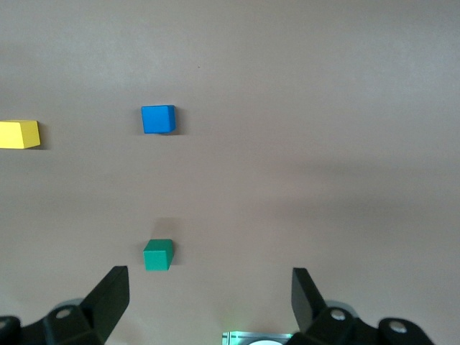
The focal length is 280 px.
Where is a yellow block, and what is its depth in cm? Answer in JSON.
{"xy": [18, 133], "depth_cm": 51.6}
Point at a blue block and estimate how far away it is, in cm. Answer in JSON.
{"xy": [159, 118], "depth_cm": 50.5}
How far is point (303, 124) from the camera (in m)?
0.553
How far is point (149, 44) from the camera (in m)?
0.518
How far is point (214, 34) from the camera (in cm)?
51.2
